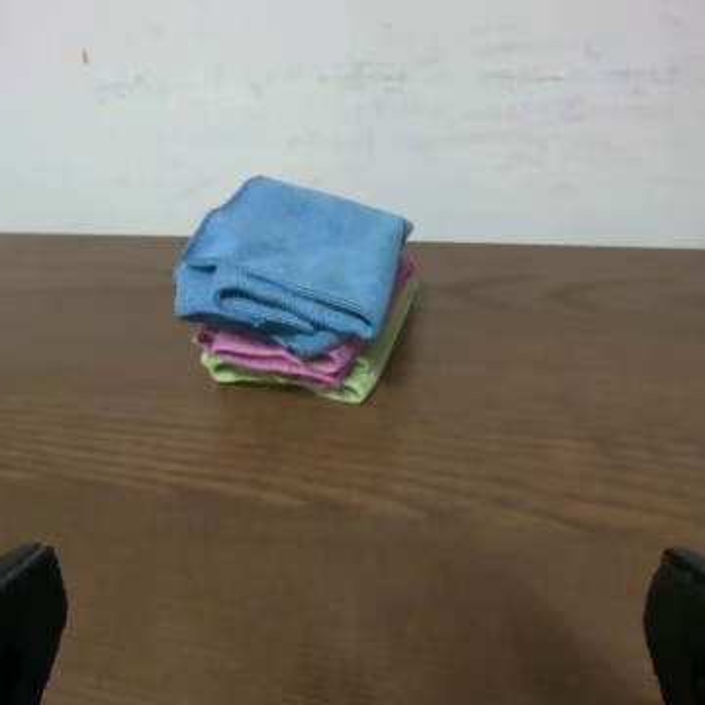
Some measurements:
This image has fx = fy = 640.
The approach depth from the fingertips to the purple cloth at pixel (247, 351) is about 11.0 inches.
The approach depth from the fingertips to the blue cloth at pixel (286, 271) is about 11.3 inches.
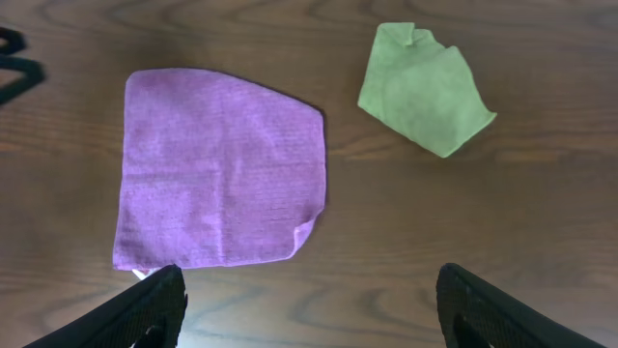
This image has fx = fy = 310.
The approach depth from the fingertips to the green cloth at pixel (419, 93) is about 15.4 inches.
The approach depth from the fingertips to the purple cloth at pixel (224, 188) is about 12.7 inches.
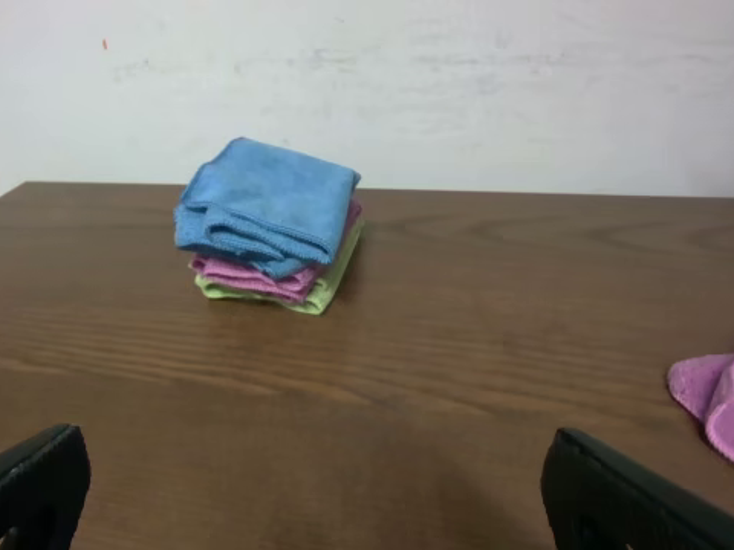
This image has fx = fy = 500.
The approach depth from the fingertips to the blue cloth at pixel (262, 211) is about 11.4 inches.
The approach depth from the fingertips to the green cloth at pixel (217, 291) is about 12.0 inches.
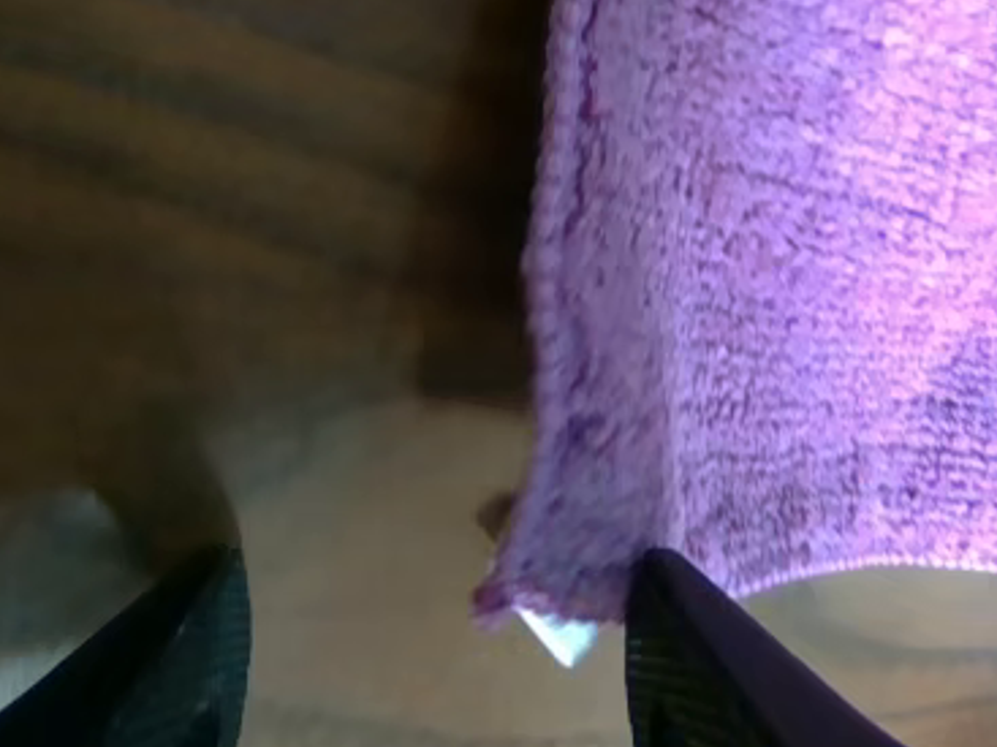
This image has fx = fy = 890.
The approach depth from the fingertips to the purple cloth at pixel (908, 253) is about 1.8 inches.
